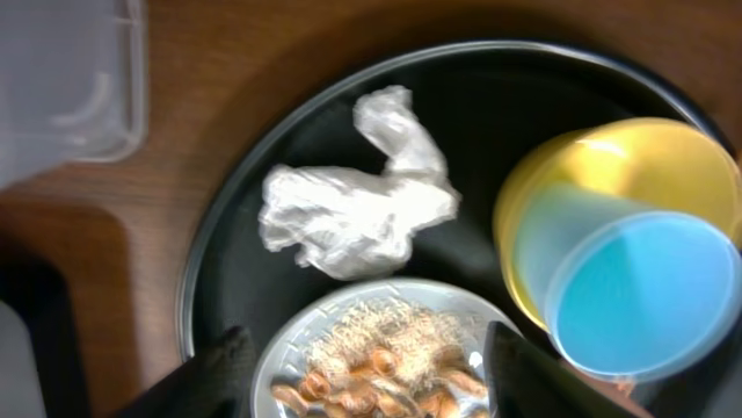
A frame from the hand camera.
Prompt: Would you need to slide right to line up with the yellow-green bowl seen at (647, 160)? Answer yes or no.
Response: Yes.

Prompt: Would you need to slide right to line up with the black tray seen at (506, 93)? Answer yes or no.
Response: Yes.

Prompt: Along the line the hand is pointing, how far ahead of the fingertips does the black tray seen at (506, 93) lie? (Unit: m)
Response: Still 0.148 meters.

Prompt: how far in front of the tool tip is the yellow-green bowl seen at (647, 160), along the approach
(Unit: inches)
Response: Looks like 4.6 inches.

